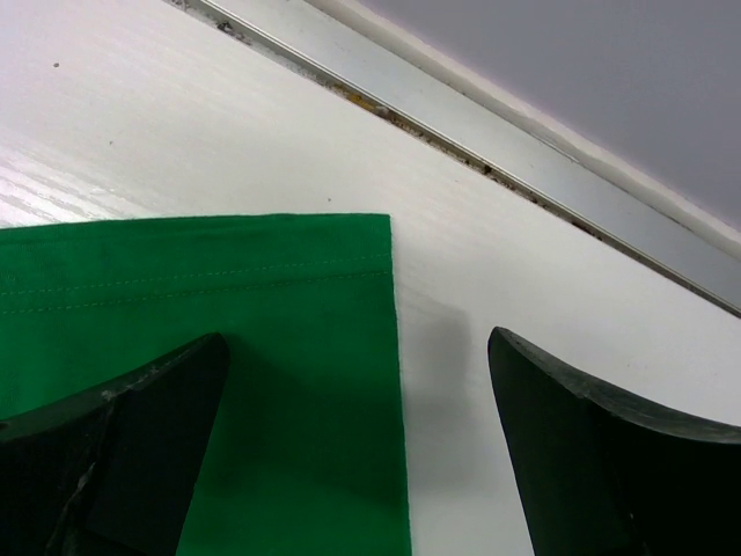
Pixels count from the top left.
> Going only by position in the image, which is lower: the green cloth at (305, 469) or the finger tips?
the green cloth at (305, 469)
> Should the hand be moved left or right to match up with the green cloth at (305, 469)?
left
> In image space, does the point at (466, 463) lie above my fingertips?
no
